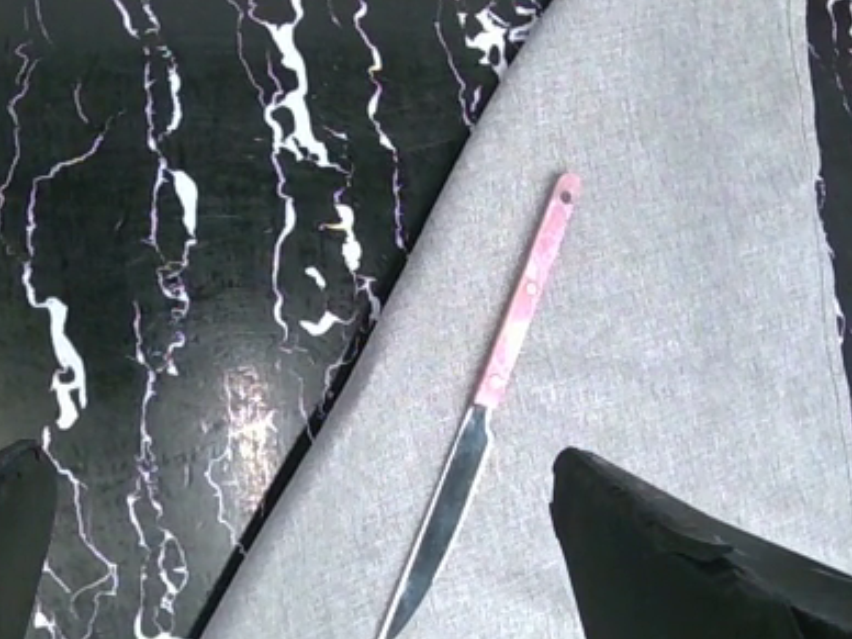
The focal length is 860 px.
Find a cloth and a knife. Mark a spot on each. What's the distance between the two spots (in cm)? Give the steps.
Cloth: at (679, 356), depth: about 42.5 cm
Knife: at (464, 462), depth: about 39.2 cm
Offset in the image plane: about 12.3 cm
Depth offset = 42.5 - 39.2 = 3.3 cm
Straight-line distance = sqrt(offset in the image plane^2 + depth offset^2) = sqrt(12.3^2 + 3.3^2) = 12.7 cm
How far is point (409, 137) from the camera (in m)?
0.38
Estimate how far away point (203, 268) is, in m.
0.36
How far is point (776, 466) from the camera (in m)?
0.44
